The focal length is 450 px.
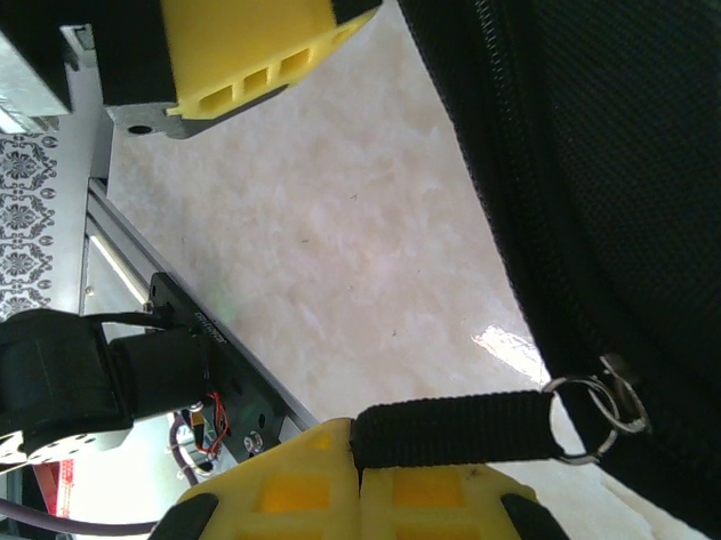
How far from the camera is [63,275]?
561 millimetres

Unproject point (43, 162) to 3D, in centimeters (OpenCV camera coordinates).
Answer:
(-35.1, -11.9, 49.3)

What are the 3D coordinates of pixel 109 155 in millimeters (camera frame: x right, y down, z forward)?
(-298, -136, 529)

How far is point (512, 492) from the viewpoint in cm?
6.3

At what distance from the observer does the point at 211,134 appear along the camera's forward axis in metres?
0.333

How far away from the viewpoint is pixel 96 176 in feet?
1.751

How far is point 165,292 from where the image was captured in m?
0.389

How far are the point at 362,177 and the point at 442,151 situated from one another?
49 mm

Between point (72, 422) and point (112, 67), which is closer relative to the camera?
point (112, 67)

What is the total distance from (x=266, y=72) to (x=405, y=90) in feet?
0.351

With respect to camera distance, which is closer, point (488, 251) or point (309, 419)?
point (488, 251)

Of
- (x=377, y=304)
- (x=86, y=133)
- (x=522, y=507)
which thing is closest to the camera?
(x=522, y=507)

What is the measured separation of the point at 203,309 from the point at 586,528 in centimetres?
29.4

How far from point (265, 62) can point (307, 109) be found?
0.503 ft

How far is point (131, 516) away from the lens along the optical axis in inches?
20.25

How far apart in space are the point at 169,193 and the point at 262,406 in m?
0.208

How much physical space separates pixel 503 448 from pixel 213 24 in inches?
4.39

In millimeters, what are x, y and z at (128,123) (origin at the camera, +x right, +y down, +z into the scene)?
(-58, -36, 111)

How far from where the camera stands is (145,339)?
0.319 m

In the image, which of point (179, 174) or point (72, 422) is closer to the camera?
point (72, 422)

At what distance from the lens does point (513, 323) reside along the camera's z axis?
0.183 m

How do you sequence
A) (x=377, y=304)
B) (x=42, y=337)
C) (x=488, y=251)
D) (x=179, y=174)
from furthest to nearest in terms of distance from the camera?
(x=179, y=174)
(x=42, y=337)
(x=377, y=304)
(x=488, y=251)

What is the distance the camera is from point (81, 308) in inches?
23.23
